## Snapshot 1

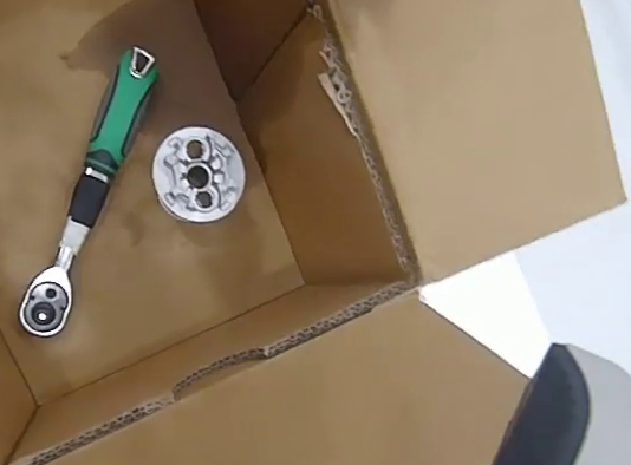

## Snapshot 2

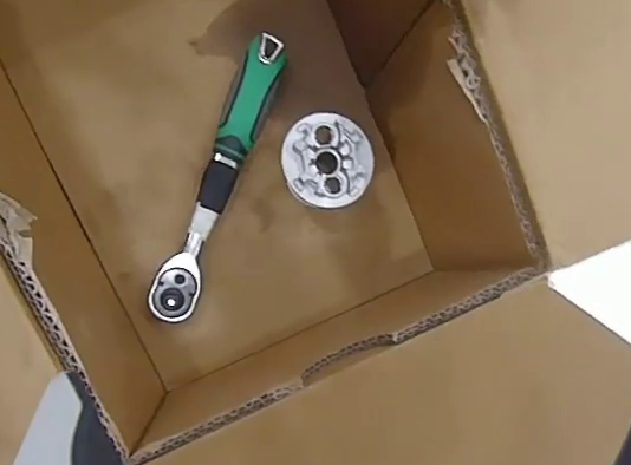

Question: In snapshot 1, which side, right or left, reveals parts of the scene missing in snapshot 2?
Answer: right

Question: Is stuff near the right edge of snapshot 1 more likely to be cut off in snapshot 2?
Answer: yes

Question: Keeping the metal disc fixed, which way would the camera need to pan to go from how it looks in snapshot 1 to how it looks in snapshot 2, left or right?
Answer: left

